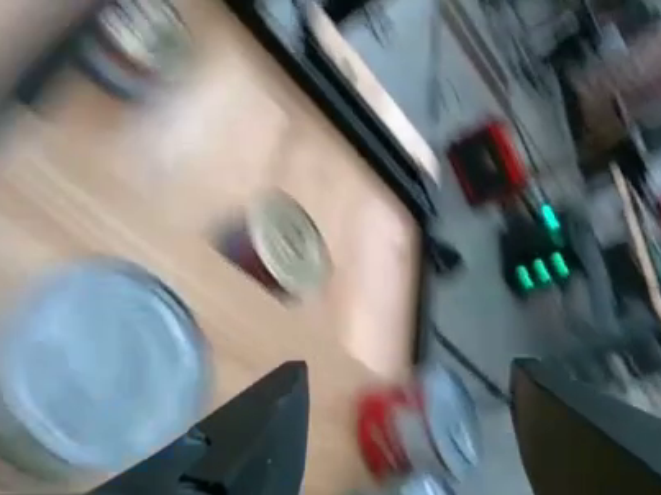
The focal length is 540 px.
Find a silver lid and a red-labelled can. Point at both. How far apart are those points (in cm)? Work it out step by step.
Silver lid: pixel (100, 354), depth ≈ 20.3 cm
Red-labelled can: pixel (417, 418), depth ≈ 38.5 cm
Gap in the image plane ≈ 15.5 cm
Depth gap = 38.5 − 20.3 = 18.2 cm
Distance = √(gap in the image plane² + depth gap²) = √(15.5² + 18.2²) = 23.9 cm
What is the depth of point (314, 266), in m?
0.443
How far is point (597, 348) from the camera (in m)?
3.225
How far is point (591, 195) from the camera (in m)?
3.600
